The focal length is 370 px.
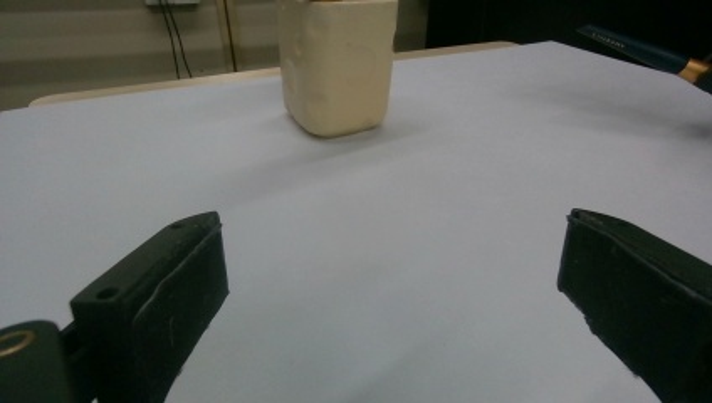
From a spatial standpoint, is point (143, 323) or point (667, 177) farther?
point (667, 177)

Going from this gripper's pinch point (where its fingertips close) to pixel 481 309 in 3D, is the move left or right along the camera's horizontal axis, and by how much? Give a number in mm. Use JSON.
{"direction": "right", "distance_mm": 54}

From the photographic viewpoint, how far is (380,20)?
0.28m

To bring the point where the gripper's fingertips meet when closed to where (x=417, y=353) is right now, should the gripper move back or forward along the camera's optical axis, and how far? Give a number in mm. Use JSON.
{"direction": "forward", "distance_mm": 50}

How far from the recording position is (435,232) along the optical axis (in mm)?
230

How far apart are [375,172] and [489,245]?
104 millimetres

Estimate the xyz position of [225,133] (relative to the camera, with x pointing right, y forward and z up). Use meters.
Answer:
(-0.117, 0.324, 0.061)

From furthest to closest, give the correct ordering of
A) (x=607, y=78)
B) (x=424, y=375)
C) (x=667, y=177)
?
1. (x=607, y=78)
2. (x=667, y=177)
3. (x=424, y=375)

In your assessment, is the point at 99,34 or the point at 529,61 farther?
the point at 99,34

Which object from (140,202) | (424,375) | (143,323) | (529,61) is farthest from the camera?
(529,61)

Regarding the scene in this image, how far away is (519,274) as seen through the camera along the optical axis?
20.5 centimetres

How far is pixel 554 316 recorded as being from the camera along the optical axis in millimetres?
183

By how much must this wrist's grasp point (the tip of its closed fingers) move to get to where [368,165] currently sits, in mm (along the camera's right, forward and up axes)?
(0, 178, 36)

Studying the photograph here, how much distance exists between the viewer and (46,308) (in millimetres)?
173

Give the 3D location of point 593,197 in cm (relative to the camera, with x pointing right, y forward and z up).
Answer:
(17.7, 27.0, 0.3)

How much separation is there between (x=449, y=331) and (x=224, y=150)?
0.23m

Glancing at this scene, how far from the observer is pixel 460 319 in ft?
0.59

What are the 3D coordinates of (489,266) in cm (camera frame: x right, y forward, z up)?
(7.6, 20.9, -3.7)

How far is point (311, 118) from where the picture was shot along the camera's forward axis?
30.6 cm

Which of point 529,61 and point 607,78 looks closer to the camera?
point 607,78

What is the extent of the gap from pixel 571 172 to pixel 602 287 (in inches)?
10.08

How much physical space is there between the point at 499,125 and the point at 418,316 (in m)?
0.26

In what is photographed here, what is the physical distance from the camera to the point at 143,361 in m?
0.06

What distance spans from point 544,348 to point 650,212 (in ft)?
0.54

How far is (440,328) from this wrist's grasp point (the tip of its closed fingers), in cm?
8.7

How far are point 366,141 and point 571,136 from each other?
0.666ft

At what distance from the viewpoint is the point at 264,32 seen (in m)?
1.44
